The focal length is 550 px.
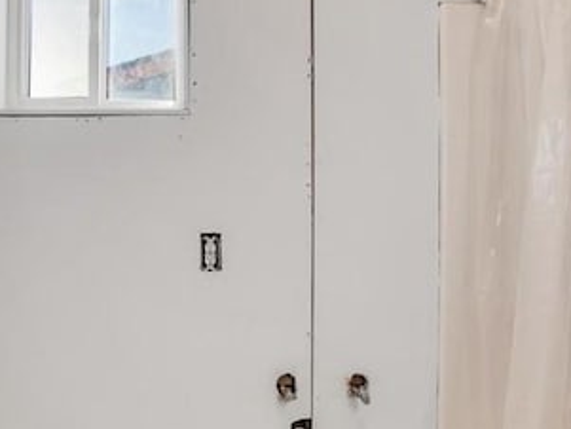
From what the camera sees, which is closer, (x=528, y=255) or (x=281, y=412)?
(x=528, y=255)

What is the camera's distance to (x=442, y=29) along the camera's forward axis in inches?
67.6

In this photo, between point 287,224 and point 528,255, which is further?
point 287,224

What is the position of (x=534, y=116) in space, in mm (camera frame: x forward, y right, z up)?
(1359, 580, 227)

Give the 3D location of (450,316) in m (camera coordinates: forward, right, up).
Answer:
(1.68, 0.49, -0.31)

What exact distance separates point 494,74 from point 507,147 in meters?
0.22

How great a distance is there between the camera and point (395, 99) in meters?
1.70

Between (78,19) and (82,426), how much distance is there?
1.27m

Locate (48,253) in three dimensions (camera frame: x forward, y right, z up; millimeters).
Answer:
(1549, -695, -115)

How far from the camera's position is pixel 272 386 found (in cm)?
161

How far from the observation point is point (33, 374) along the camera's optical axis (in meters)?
1.53

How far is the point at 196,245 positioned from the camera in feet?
5.24

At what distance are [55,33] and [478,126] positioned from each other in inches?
53.0

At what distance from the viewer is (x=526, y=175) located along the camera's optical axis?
1.41 metres

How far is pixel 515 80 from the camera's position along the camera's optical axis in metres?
1.50

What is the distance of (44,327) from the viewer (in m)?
1.54

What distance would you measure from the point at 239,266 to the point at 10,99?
0.88 meters

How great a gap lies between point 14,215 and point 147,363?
58 cm

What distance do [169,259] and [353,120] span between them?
69cm

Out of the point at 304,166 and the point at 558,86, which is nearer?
the point at 558,86

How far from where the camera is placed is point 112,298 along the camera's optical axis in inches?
61.7
